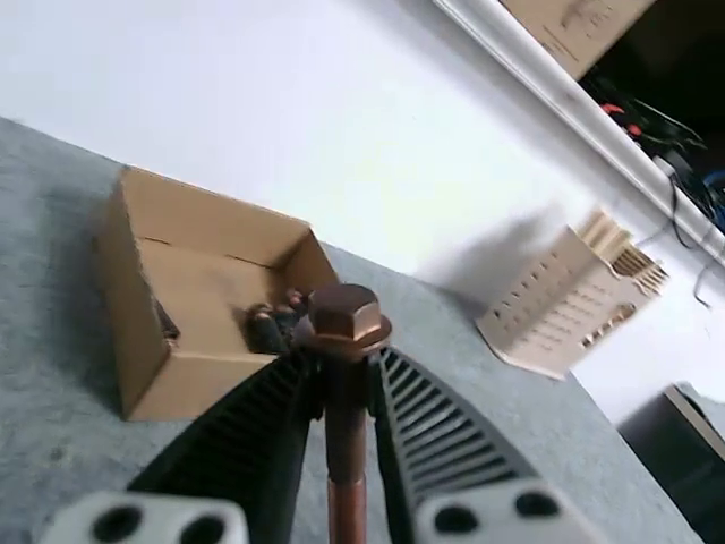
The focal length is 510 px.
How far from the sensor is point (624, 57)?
0.63 m

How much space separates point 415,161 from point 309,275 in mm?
184

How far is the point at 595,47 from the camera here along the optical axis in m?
0.49

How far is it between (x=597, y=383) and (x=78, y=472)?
36.11 inches

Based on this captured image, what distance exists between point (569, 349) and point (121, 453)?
21.02 inches

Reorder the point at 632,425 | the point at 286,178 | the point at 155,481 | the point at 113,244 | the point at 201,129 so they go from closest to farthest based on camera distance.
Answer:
the point at 155,481 < the point at 113,244 < the point at 201,129 < the point at 286,178 < the point at 632,425

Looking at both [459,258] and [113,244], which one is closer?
[113,244]

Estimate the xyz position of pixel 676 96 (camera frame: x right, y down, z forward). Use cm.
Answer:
(42.8, -23.8, 69.9)

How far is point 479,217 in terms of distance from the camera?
598 mm

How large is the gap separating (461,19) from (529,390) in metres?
0.39

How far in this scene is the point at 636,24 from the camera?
604 millimetres

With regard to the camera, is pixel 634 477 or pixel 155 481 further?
pixel 634 477

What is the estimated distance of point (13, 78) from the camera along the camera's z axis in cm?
35.1

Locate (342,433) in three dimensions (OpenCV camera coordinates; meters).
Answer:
(-0.005, 0.037, 0.116)

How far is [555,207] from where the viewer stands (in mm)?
632

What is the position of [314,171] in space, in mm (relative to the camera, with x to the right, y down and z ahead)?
(-46, -94, 482)

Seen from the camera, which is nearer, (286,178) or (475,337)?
(286,178)

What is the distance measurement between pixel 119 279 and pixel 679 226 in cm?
70.7

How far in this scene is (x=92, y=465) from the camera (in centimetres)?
22.0

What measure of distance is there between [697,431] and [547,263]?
0.78 metres

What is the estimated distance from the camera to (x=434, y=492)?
76mm

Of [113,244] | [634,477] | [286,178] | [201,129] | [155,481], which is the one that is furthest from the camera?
[634,477]

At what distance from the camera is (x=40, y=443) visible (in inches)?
8.39
